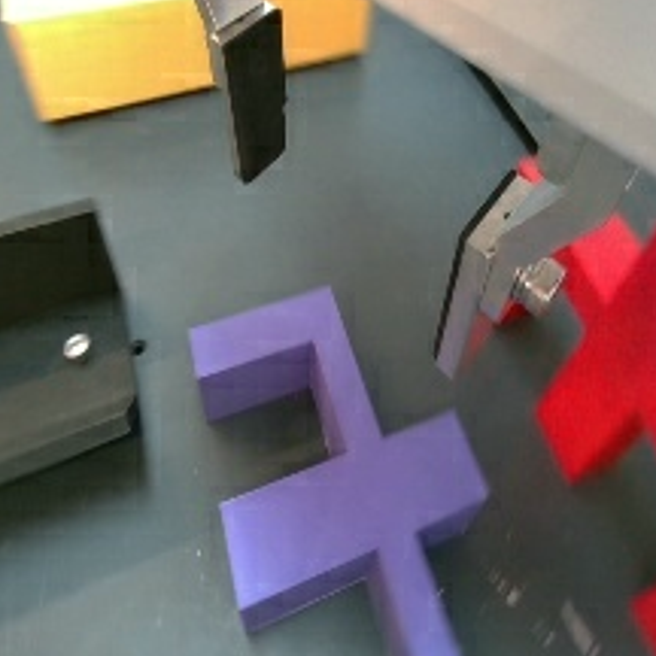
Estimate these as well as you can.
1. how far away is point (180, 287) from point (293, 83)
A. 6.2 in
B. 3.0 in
A
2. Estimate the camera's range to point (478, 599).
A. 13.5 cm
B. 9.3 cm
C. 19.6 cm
C
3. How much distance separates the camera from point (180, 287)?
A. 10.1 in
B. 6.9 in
A
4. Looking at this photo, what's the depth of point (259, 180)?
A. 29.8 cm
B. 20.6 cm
A
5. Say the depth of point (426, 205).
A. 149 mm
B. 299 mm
B
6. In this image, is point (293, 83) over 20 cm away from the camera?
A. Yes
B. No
A
